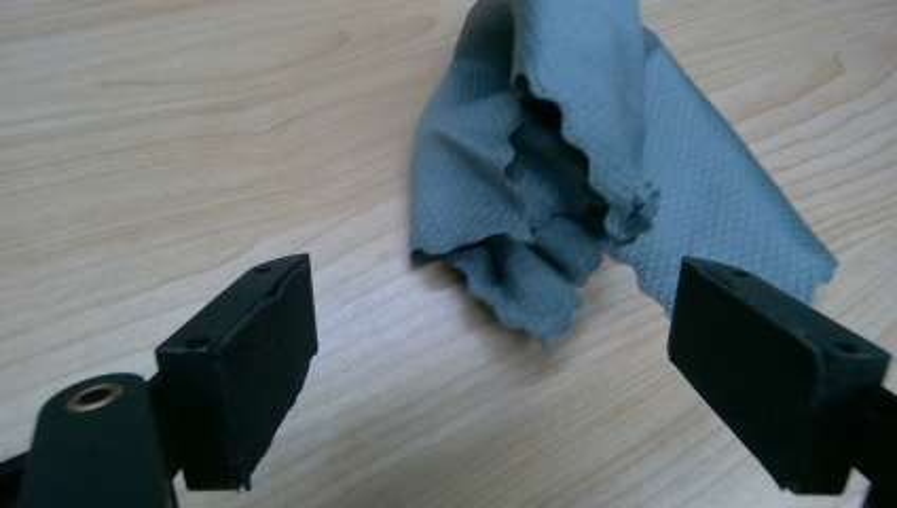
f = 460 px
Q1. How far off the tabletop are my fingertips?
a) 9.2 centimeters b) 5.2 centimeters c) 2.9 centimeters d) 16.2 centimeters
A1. c)

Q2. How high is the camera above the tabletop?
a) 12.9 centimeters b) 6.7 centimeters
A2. a)

